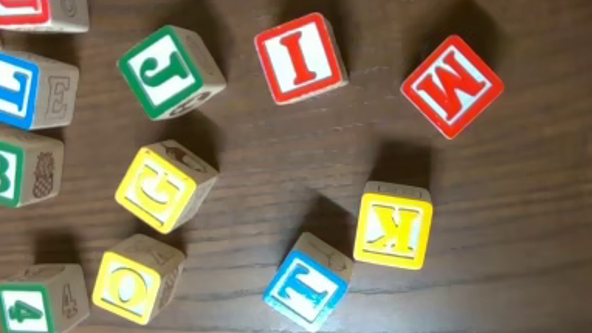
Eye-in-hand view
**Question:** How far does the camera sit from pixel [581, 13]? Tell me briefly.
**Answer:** Pixel [581, 13] sits about 21.2 centimetres away.

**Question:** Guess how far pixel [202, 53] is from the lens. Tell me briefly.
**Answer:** Around 23.4 centimetres.

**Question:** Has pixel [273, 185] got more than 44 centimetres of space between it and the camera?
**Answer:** no

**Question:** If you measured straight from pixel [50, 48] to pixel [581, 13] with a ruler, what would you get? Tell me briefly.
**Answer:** Just about 24.9 centimetres.

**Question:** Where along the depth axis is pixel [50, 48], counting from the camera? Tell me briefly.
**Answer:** It's about 26.1 centimetres away.

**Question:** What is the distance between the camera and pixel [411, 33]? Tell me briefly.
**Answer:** 22.6 centimetres.

